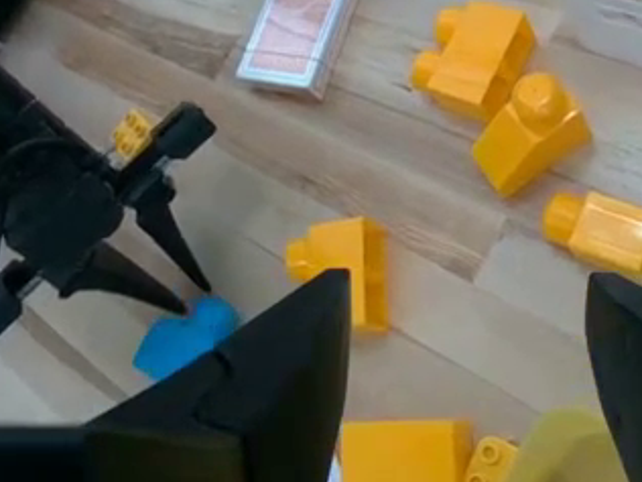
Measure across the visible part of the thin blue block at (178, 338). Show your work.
Actual size ≈ 7.2 cm
Opposite edges: (134, 364), (232, 309)
Size in pixels = √((232 - 134)² + (364 - 309)²) = 112 px
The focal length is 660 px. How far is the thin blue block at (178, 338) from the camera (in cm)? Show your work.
Depth = focal length × actual size / size in pixels = 660 × 7.2 / 112 = 42.4 cm
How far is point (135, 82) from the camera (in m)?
0.544
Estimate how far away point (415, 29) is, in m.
0.452
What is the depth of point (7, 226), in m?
0.335
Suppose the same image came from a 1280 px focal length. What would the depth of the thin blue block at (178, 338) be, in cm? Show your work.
Depth = focal length × actual size / size in pixels = 1280 × 7.2 / 112 = 82.3 cm
